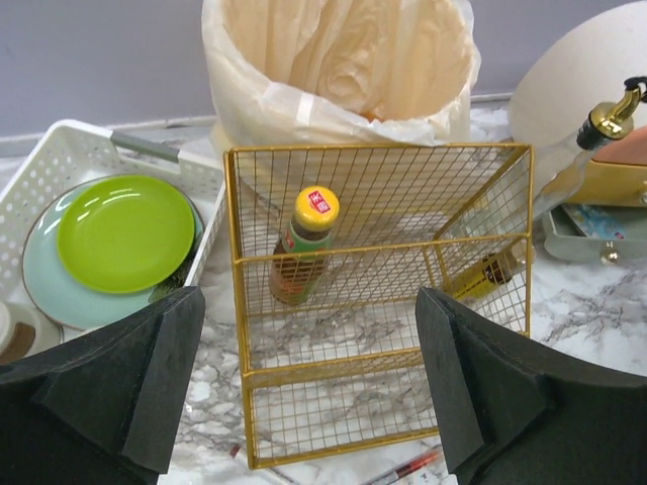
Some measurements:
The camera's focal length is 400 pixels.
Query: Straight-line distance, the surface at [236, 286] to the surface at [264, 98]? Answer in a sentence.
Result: Measured point to point, the surface at [236, 286] and the surface at [264, 98] are 14.1 cm apart.
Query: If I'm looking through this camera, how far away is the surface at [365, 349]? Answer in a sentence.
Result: The surface at [365, 349] appears at a camera distance of 48.4 cm.
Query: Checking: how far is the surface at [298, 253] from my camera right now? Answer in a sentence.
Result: The estimated depth of the surface at [298, 253] from the camera is 32.6 cm.
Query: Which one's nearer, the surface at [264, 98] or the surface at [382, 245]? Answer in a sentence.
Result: Of the surface at [264, 98] and the surface at [382, 245], the lower depth value goes to the surface at [264, 98].
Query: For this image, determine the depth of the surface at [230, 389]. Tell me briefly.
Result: The camera depth at the surface at [230, 389] is 44.3 cm.
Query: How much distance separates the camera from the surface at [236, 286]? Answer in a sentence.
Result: The z-distance from the camera to the surface at [236, 286] is 29.4 cm.
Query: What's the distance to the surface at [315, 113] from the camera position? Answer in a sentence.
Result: From the lens, the surface at [315, 113] is about 29.7 cm away.
